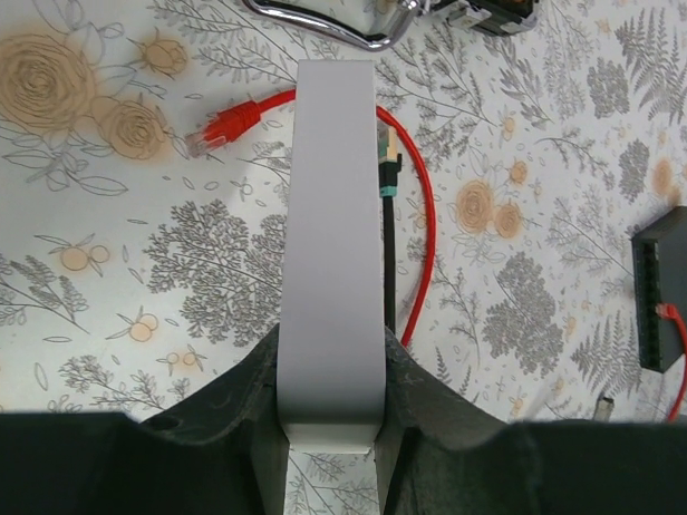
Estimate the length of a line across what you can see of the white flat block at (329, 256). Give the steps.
Physical size ≈ 2.3 cm
Opposite edges: (283, 256), (381, 256)
Size in pixels = 381 - 283 = 98 px
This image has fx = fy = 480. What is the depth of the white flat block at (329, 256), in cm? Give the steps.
Depth = focal length * physical size / size in pixels = 480 * 2.3 / 98 = 11.3 cm
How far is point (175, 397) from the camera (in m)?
0.26
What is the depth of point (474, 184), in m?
0.36
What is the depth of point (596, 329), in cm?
47.7
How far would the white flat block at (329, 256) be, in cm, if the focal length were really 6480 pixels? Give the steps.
Depth = focal length * physical size / size in pixels = 6480 * 2.3 / 98 = 152.1 cm
